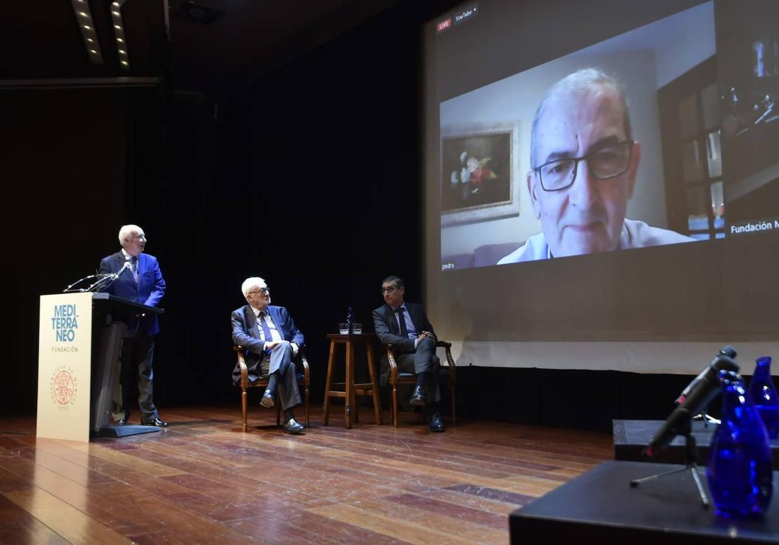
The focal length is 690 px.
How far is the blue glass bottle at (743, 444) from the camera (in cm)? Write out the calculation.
Edges: (739, 374), (739, 517)
Real span parallel to the image plane ~ 19.2 cm
Span in the image = 517 - 374 = 143 px
Depth = focal length * real span / span in the image = 690 * 19.2 / 143 = 92.6 cm
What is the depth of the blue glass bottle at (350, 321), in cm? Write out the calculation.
Edges: (350, 306), (350, 334)
Real span parallel to the image plane ~ 19.5 cm
Span in the image = 334 - 306 = 28 px
Depth = focal length * real span / span in the image = 690 * 19.5 / 28 = 480.5 cm
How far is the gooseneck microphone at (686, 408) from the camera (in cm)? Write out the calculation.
Edges: (735, 351), (646, 455)
Real span parallel to the image plane ~ 19.9 cm
Span in the image = sqrt((735 - 646)**2 + (455 - 351)**2) = 137 px
Depth = focal length * real span / span in the image = 690 * 19.9 / 137 = 100.2 cm
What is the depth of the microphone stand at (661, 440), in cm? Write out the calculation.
Edges: (677, 409), (707, 507)
Real span parallel to the image plane ~ 15.9 cm
Span in the image = sqrt((707 - 677)**2 + (507 - 409)**2) = 102 px
Depth = focal length * real span / span in the image = 690 * 15.9 / 102 = 107.6 cm
